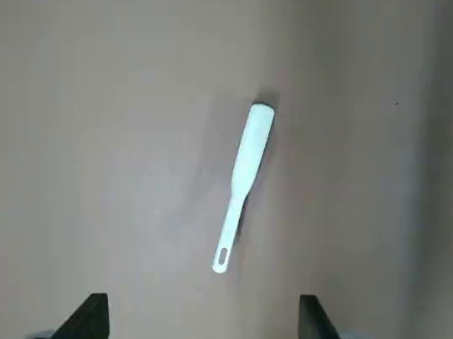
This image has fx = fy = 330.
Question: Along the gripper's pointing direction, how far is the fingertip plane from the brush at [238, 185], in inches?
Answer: Close to 14.8 in.

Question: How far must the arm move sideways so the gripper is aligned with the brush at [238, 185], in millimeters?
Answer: 27 mm to the right or so.

